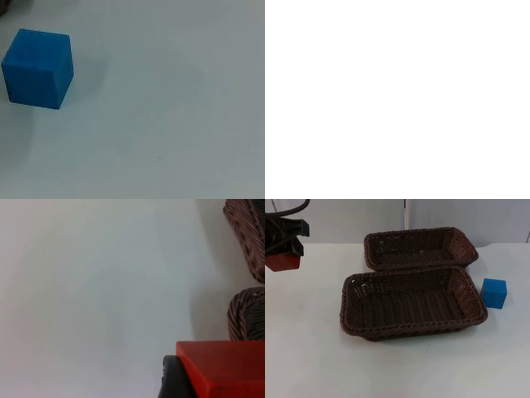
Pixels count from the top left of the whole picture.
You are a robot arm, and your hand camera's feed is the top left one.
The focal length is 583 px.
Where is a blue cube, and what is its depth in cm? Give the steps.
Position in the image: (36, 68)
Edge pixels: (32, 105), (42, 31)
Span in pixels = sqrt((42 - 32)^2 + (105 - 31)^2) = 75 px
Real span ≈ 6.7 cm
Distance = focal length * real span / span in pixels = 583 * 6.7 / 75 = 52.1 cm
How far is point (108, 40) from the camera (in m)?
0.595
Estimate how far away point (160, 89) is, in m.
0.545
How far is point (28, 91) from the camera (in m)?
0.530
